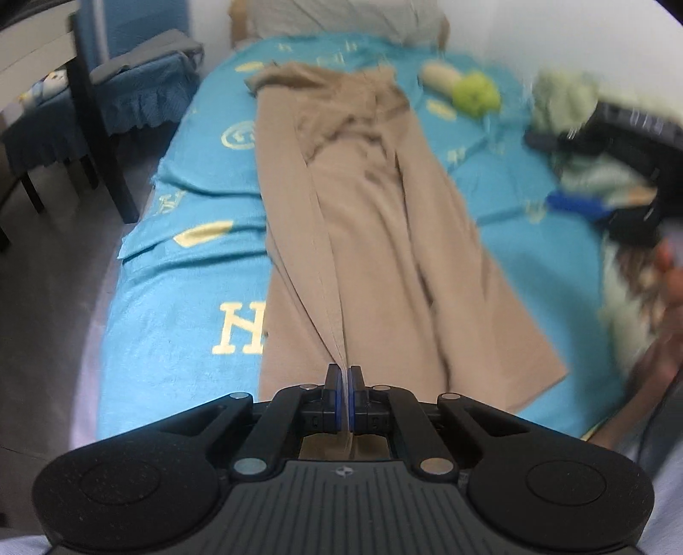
Q: How far back from the lens is the tan garment @ 376,238?
A: About 0.275m from the camera.
Q: Which of the two, the point at 433,455 or the point at 566,107, is further from the camera?
A: The point at 566,107, it's more distant.
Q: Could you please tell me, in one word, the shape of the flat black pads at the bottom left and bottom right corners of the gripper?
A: Round
Q: From the camera, how far is the bed @ 179,294?
A: I'd say 0.246m.
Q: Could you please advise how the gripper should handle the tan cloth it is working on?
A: Pinch the fabric gently and lift it slowly so that it doesn't bunch up or drag the bedding along.
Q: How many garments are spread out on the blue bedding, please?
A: There is one garment spread out on the blue bedding.
Q: Find the distance between the point at 335,72 and the camera.
A: It's about 0.419m away.
